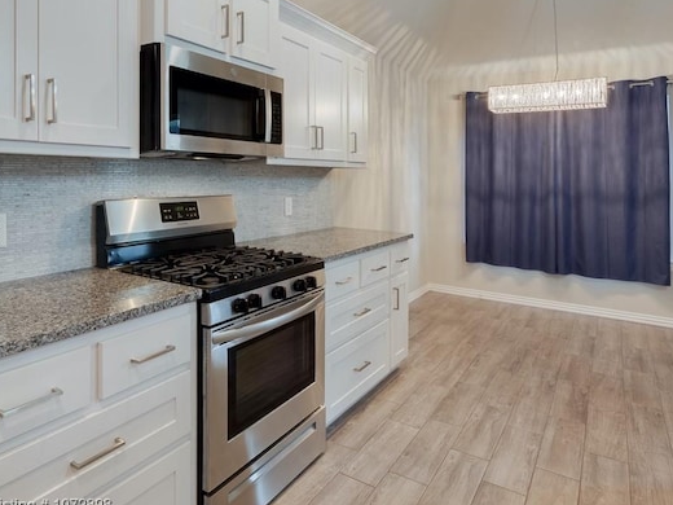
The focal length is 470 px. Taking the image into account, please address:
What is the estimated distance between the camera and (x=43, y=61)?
1.40 metres

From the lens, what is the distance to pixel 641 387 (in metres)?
3.10

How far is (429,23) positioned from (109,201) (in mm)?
3474

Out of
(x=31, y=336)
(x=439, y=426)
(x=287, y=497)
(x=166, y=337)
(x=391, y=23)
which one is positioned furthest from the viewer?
(x=391, y=23)

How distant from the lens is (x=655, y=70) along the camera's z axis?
4237mm

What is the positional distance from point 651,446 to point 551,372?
0.93 m

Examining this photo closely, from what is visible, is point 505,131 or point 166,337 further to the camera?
point 505,131

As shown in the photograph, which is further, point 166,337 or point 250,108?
point 250,108

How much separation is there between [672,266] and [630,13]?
2218 mm

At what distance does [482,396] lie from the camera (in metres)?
2.92

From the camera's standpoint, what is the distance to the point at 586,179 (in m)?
4.52

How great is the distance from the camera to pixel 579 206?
181 inches

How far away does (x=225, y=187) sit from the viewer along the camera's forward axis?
2536 millimetres

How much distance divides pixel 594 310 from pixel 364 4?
3594 millimetres

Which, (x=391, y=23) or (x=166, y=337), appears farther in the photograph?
(x=391, y=23)

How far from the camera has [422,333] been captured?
4.10m

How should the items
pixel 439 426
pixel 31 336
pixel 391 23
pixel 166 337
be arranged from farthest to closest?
1. pixel 391 23
2. pixel 439 426
3. pixel 166 337
4. pixel 31 336

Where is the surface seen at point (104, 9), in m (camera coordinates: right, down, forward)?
(-0.80, -0.84, 1.58)

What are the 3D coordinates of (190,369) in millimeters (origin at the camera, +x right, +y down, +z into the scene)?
(-485, 389, 1554)

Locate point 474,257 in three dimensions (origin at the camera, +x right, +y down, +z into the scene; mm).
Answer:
(1523, 48, 5242)

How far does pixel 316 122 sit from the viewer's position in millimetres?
2781

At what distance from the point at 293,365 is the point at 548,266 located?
144 inches

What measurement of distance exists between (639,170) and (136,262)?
4.30 meters
